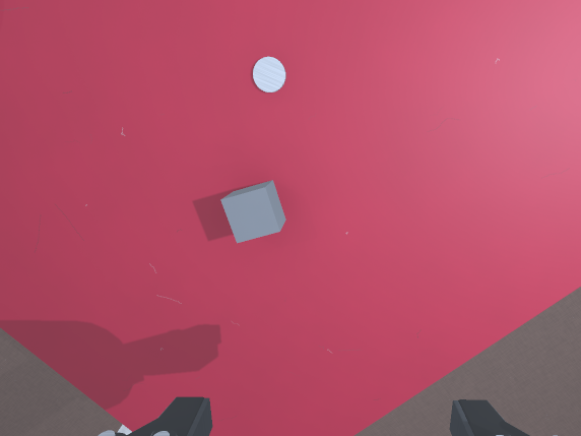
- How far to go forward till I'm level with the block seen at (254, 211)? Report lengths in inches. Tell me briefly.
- Something like 4.2 inches.
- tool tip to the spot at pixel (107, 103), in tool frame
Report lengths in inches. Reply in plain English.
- To get to the spot at pixel (107, 103): 5.2 inches left, 4.1 inches up and 5.2 inches forward.
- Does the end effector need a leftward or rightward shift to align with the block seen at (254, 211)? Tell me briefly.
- I'd say left.
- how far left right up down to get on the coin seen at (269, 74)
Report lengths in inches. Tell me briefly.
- Shift 1.4 inches left and 4.7 inches up.
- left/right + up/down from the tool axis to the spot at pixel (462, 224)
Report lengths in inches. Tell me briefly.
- Shift 3.3 inches right and 1.2 inches up.
